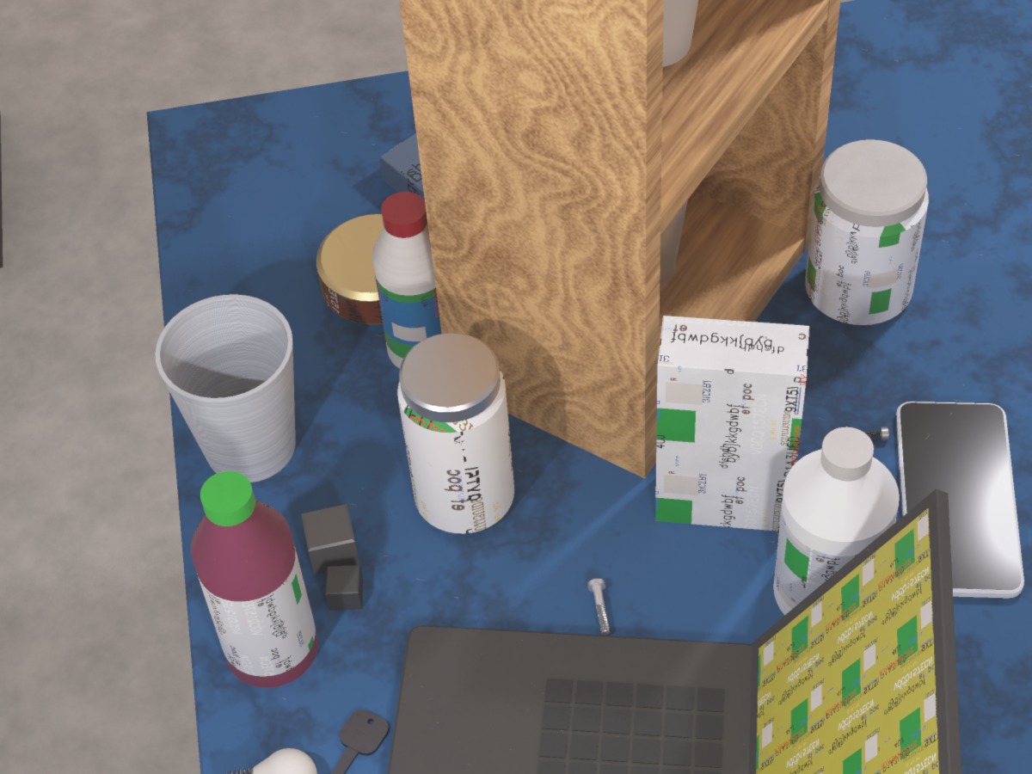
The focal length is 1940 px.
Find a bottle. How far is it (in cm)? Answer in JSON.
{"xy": [405, 275], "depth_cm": 131.2}
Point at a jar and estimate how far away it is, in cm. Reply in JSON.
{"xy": [457, 433], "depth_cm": 121.2}
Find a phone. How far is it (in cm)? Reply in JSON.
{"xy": [974, 487], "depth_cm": 130.1}
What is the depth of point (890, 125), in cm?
152.3
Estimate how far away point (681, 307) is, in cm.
139.8
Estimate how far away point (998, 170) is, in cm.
148.7
